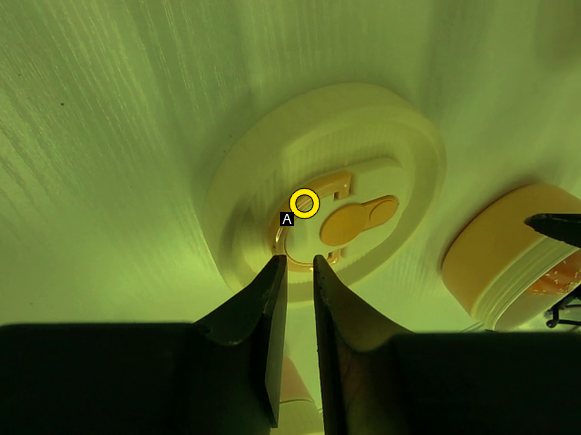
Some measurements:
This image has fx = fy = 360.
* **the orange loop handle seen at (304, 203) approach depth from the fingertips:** 0.5 in.
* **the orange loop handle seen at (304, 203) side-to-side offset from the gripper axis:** 0.1 in right.
